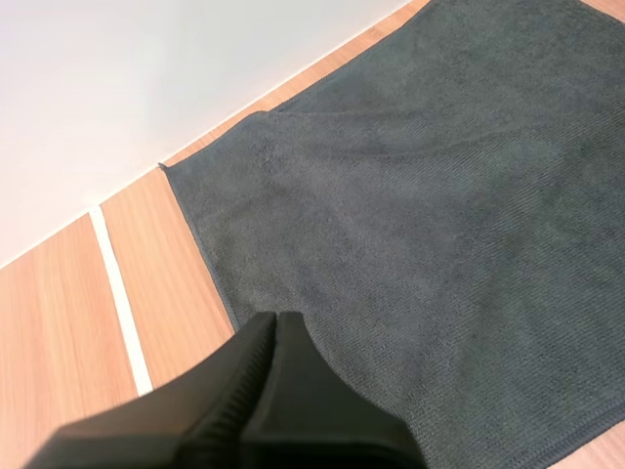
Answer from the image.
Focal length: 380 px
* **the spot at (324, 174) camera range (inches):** 12.5
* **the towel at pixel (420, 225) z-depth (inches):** 10.7
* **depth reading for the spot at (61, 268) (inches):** 14.1
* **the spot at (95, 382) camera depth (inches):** 11.7
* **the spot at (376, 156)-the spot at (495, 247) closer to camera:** spot at (495, 247)
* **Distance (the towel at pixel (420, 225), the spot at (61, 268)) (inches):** 13.1
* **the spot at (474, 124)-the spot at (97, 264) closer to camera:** spot at (474, 124)
